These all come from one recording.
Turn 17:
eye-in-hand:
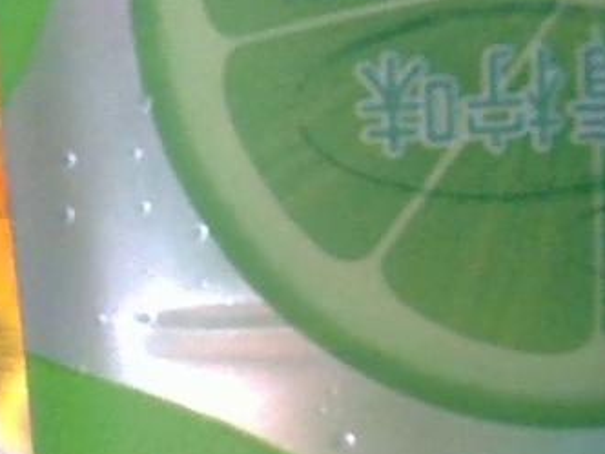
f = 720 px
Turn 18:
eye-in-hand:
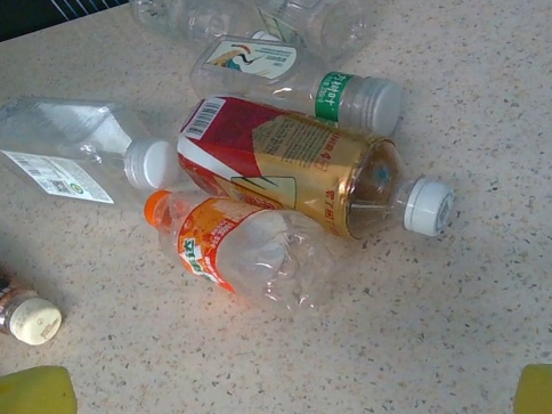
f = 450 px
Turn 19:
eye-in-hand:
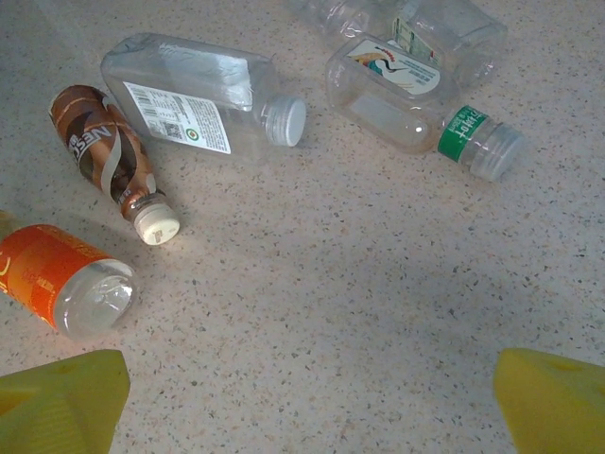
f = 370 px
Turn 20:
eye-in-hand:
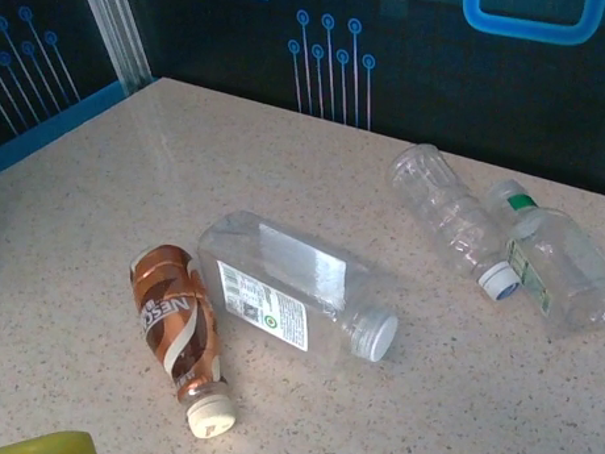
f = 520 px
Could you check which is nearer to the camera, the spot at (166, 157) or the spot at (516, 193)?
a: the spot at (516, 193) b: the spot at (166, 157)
a
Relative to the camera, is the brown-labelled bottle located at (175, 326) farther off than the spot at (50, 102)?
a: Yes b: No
b
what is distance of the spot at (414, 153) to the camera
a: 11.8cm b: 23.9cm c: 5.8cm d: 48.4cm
d
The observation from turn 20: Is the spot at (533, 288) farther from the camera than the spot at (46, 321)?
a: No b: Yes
a
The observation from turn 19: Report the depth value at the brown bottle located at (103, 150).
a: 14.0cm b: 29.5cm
b
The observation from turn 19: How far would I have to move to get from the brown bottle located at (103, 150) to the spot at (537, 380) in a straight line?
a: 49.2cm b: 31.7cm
b
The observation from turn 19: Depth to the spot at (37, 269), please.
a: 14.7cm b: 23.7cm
b
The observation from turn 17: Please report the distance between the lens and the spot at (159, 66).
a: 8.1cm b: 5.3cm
b
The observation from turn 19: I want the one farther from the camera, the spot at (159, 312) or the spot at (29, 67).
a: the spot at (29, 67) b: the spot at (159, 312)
a
